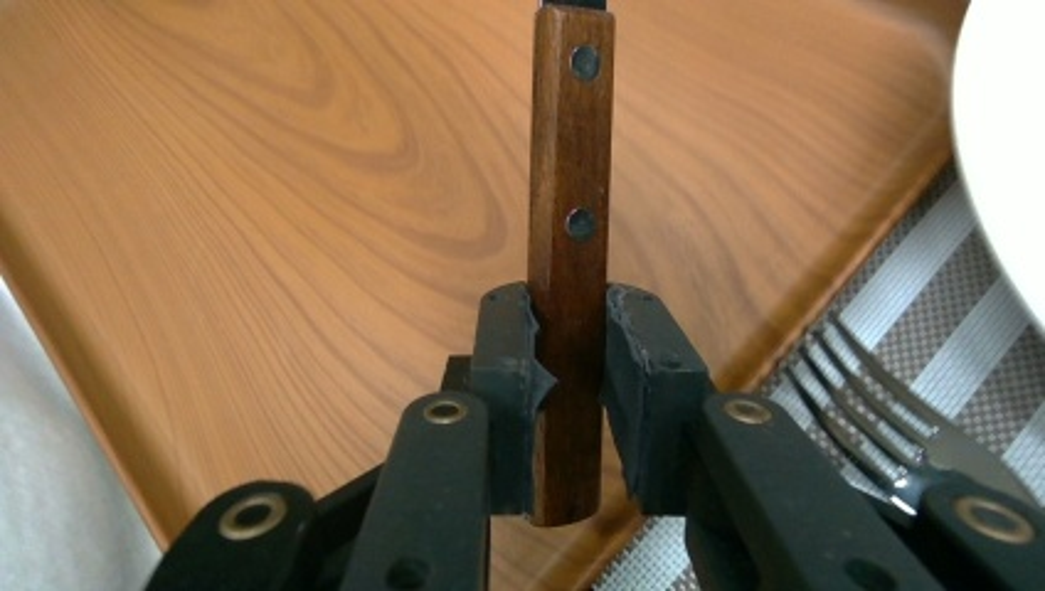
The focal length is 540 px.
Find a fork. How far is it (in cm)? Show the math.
Location: (876, 434)
Endpoints: (870, 480), (931, 409)
Size in pixels = sqrt((931 - 870)^2 + (480 - 409)^2) = 94 px
Real size ≈ 2.3 cm
Depth = focal length * real size / size in pixels = 540 * 2.3 / 94 = 13.2 cm
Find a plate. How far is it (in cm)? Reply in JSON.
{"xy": [999, 62], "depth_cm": 12.2}
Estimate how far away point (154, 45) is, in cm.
22.7
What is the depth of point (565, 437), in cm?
9.5
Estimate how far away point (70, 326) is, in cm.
18.2
